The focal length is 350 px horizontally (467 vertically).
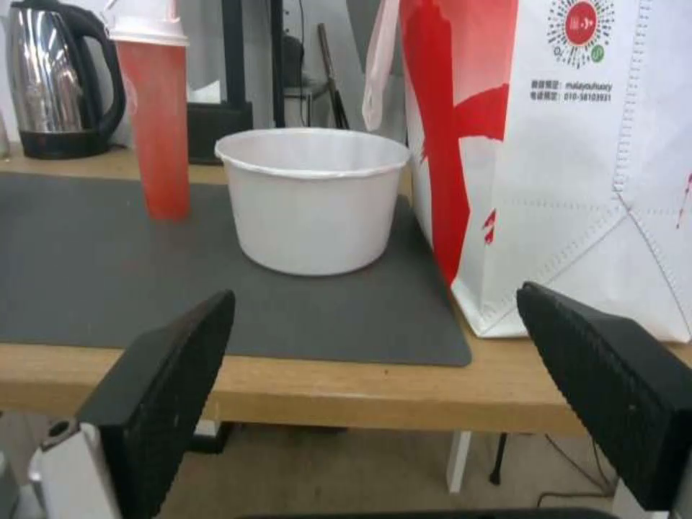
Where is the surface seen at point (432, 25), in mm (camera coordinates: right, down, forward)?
(74, -155, 300)

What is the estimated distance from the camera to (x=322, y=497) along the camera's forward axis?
3.694 feet

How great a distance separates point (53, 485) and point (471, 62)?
299 millimetres

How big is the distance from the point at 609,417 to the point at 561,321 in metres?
0.02

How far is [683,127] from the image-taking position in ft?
0.83

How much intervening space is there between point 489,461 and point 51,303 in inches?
54.12

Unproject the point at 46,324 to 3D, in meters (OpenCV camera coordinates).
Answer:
(-0.249, 0.038, 0.285)

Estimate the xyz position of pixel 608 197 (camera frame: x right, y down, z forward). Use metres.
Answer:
(0.206, -0.039, 0.271)

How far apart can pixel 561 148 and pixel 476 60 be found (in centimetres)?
8.2

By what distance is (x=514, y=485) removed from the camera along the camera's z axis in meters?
1.23

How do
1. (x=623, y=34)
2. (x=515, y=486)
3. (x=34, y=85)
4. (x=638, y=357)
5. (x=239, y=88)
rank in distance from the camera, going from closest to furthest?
(x=638, y=357)
(x=623, y=34)
(x=34, y=85)
(x=239, y=88)
(x=515, y=486)

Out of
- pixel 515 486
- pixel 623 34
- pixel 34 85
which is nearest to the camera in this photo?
pixel 623 34

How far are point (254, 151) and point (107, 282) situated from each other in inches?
8.91

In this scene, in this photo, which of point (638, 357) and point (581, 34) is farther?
point (581, 34)

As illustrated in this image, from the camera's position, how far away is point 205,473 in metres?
1.14

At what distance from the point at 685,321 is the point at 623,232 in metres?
0.10

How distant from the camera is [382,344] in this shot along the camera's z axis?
29.8 cm

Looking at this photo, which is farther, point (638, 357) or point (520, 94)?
point (520, 94)

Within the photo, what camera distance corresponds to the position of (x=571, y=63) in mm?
248

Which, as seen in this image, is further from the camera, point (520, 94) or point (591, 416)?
point (520, 94)

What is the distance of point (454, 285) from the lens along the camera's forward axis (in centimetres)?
33.8

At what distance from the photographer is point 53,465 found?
0.06 m

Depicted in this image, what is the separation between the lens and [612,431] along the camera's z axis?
0.09 meters
